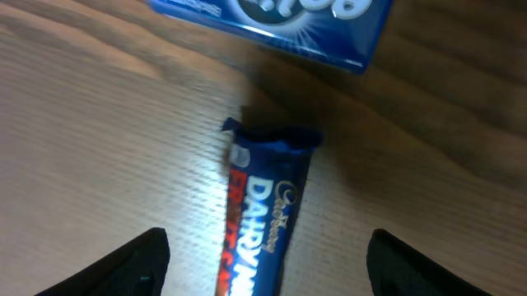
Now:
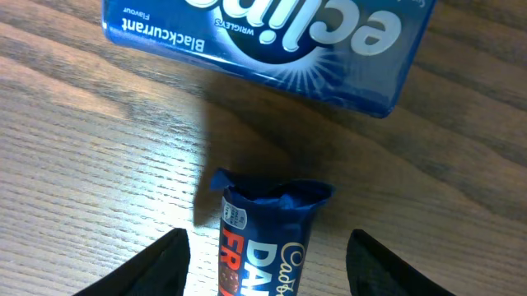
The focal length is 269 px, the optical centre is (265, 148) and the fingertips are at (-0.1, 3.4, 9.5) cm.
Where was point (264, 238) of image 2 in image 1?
[262, 175]
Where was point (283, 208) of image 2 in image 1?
[278, 150]
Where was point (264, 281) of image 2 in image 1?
[261, 214]
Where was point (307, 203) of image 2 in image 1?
[299, 147]
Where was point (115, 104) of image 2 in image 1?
[153, 67]
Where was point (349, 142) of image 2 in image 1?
[341, 103]
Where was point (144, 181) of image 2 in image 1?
[172, 131]
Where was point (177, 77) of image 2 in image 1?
[202, 45]
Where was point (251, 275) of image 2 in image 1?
[250, 207]
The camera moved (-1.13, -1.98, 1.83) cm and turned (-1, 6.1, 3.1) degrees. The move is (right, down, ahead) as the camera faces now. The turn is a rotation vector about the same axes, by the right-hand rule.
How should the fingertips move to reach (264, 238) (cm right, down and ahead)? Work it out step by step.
Same point in image 1: (262, 175)
Lens distortion: small
Without the rotation = (262, 175) rotated by (1, -6.1, -3.1) degrees = (235, 171)
Disparity in y = 171 − 238 = -67 px
Pixels from centre = 171 − 148 = 23 px
Depth = (focal length × move down − pixels from centre × move ahead) / disparity = (269 × (-1.98) − 23 × 1.83) / (-67) = (-532.62 − 42.09) / (-67) = -574.71 / (-67) = 8.6 cm
Right of the camera = (x − centre x) × depth / focal length = (264 − 265) × 8.6 / 269 = 0.0 cm
Down from the camera = (y − centre y) × depth / focal length = (238 − 148) × 8.6 / 269 = 2.9 cm
Offset = (right, down, depth) − fingertips = (0.0, 2.9, 8.6) − (-0.1, 3.4, 9.5) = (0.1, -0.5, -0.9) cm
Between the fingers? yes
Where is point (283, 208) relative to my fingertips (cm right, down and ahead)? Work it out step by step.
Same point in image 1: (278, 150)
Lens distortion: small
Without the rotation = (278, 150) rotated by (1, -6.1, -3.1) degrees = (249, 145)
Disparity in y = 145 − 208 = -63 px
Pixels from centre = 145 − 148 = -3 px
Depth = (focal length × move down − pixels from centre × move ahead) / disparity = (269 × (-1.98) − (-3) × 1.83) / (-63) = (-532.62 − (-5.49)) / (-63) = -527.13 / (-63) = 8.4 cm
Right of the camera = (x − centre x) × depth / focal length = (283 − 265) × 8.4 / 269 = 0.6 cm
Down from the camera = (y − centre y) × depth / focal length = (208 − 148) × 8.4 / 269 = 1.9 cm
Offset = (right, down, depth) − fingertips = (0.6, 1.9, 8.4) − (-0.1, 3.4, 9.5) = (0.7, -1.5, -1.1) cm
Between the fingers? no
